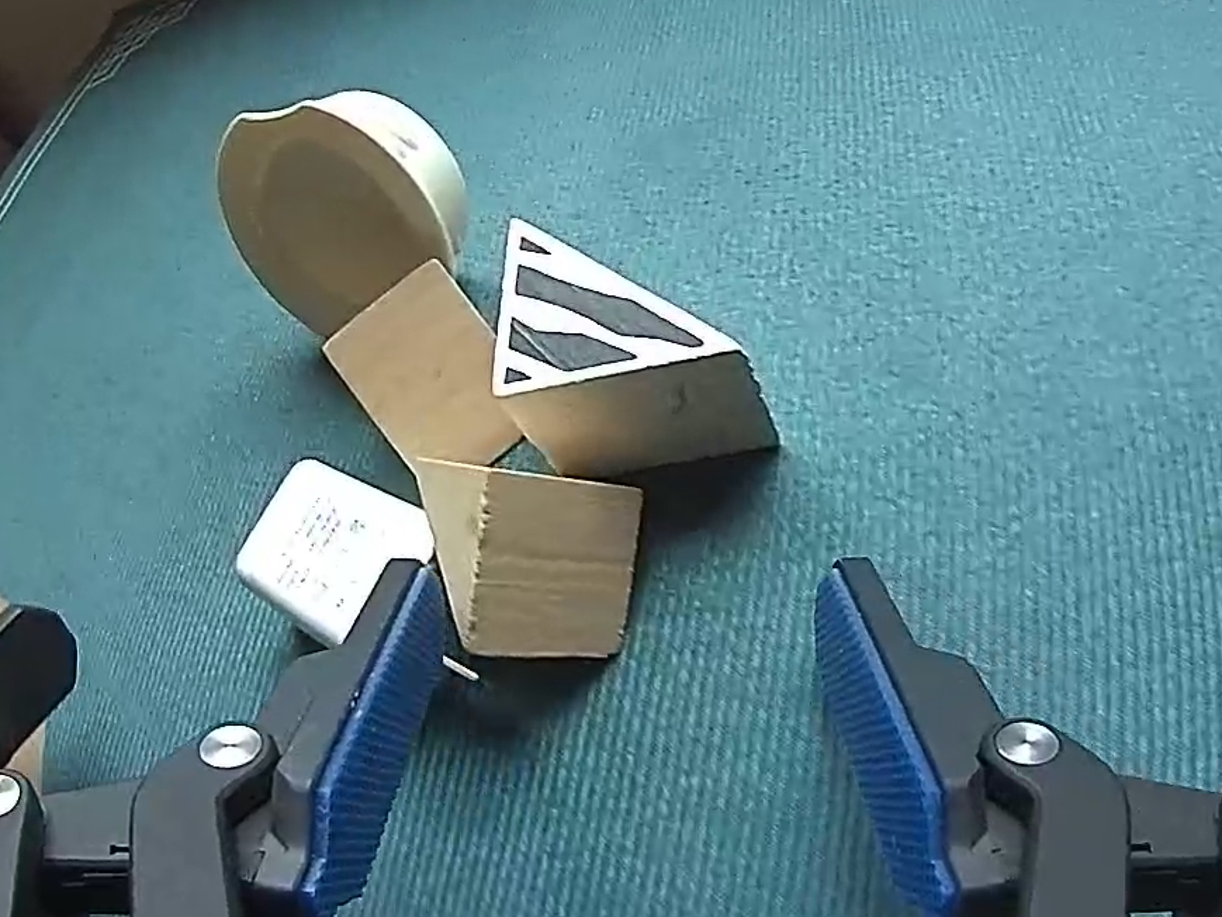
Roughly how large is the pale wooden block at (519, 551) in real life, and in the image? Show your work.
Real size ≈ 2.8 cm
Edges: (506, 655), (530, 473)
Apparent size = √((530 - 506)² + (655 - 473)²) = 184 px
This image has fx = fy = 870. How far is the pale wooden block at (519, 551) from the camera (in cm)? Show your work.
Depth = focal length × real size / apparent size = 870 × 2.8 / 184 = 13.2 cm
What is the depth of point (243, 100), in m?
0.321
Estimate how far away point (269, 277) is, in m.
0.199
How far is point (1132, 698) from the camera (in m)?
0.105
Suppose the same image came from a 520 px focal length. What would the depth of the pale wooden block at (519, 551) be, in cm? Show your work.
Depth = focal length × real size / apparent size = 520 × 2.8 / 184 = 7.9 cm
